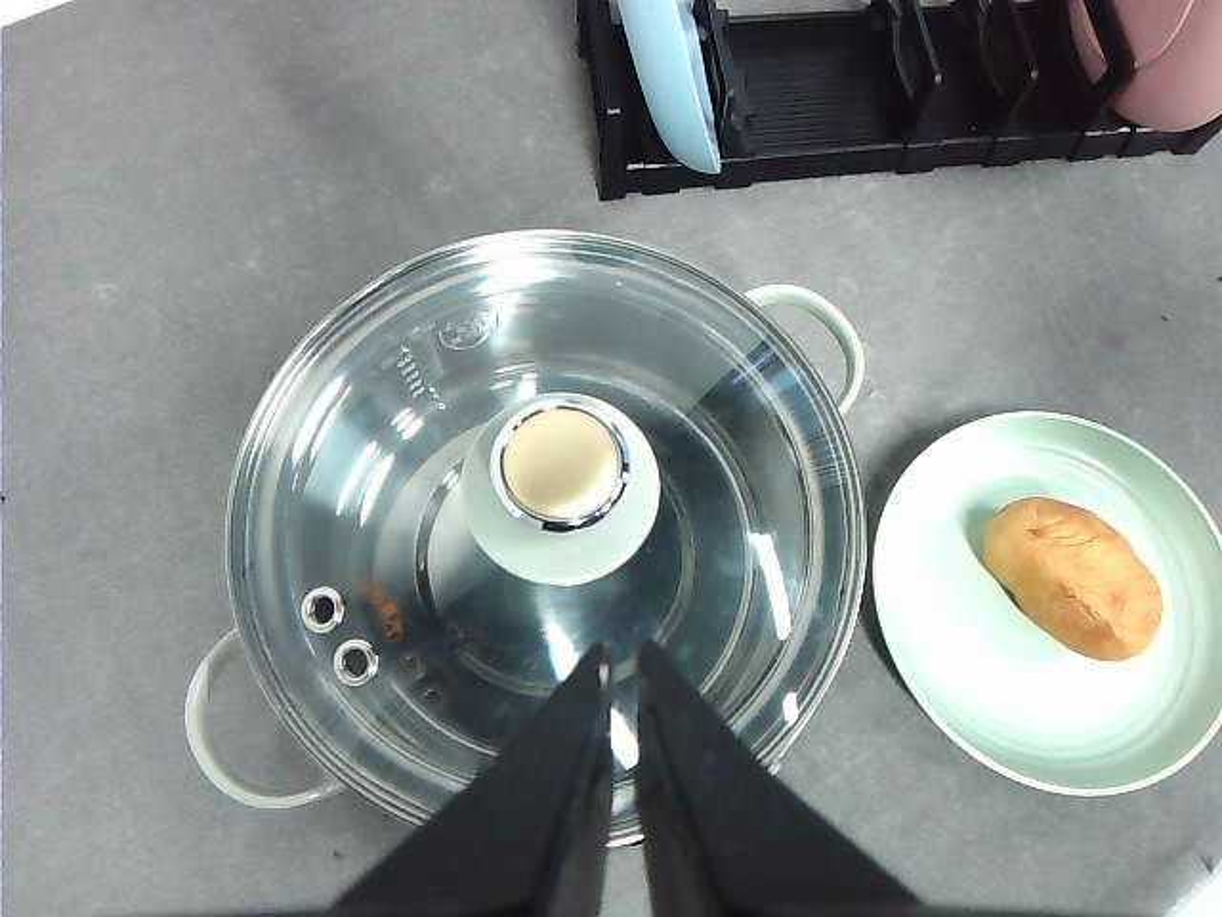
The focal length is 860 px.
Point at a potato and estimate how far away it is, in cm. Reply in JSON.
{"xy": [1072, 572], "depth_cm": 43.4}
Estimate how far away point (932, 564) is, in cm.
49.2
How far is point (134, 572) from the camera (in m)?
0.46
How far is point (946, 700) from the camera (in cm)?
46.3
